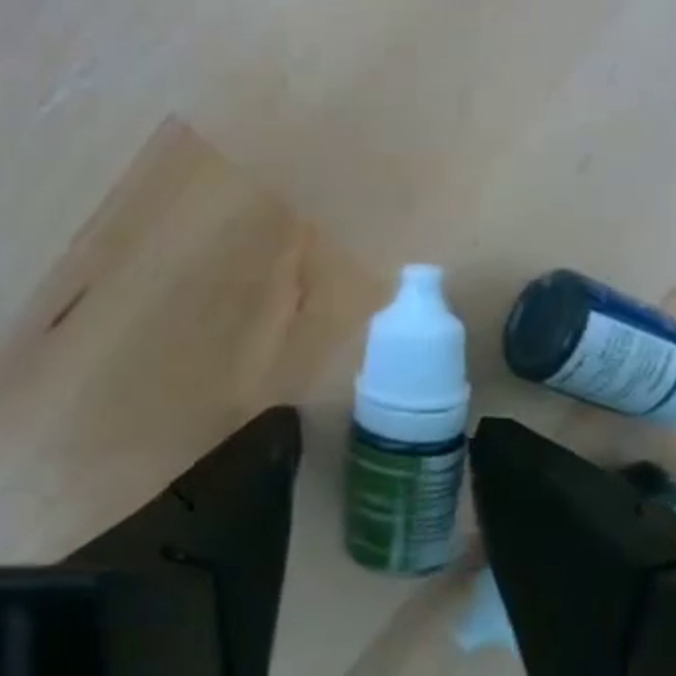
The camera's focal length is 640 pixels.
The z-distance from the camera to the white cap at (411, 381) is 9 cm.
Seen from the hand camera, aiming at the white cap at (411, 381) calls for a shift up.
